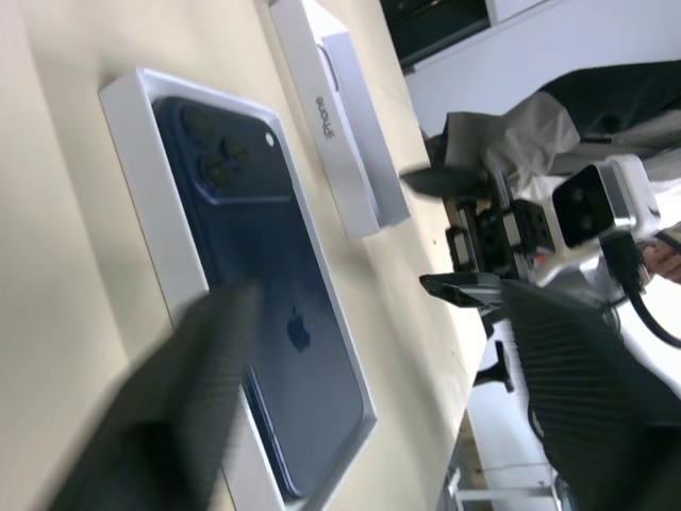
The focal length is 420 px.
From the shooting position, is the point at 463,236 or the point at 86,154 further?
the point at 463,236

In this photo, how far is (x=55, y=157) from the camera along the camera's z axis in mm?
130

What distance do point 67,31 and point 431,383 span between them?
1.160 feet

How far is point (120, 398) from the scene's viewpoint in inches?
2.50

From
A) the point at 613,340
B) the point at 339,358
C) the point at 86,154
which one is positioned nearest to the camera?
the point at 613,340

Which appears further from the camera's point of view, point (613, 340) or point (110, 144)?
point (110, 144)

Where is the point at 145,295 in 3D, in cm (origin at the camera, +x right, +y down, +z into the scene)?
(-6.8, 1.3, 14.5)

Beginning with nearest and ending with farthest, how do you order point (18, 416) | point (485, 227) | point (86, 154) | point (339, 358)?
point (18, 416)
point (86, 154)
point (339, 358)
point (485, 227)

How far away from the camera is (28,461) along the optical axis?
0.341 ft

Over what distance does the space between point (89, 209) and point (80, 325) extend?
38 mm

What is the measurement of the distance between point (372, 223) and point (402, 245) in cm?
11.4

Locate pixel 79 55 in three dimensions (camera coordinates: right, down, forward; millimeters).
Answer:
(-95, -73, 148)

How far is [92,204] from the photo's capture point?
13.7cm

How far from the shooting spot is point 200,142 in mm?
163

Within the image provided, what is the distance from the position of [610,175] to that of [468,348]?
1.206 feet

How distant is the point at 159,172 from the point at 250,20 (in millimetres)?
182

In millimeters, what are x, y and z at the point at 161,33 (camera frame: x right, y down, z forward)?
(-83, -104, 191)

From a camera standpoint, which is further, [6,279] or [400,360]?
[400,360]

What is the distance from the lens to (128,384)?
65 millimetres

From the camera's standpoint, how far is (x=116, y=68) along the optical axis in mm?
162

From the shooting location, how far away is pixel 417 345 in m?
0.38

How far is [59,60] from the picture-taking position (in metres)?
0.14

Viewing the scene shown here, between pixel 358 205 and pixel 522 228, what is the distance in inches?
4.57
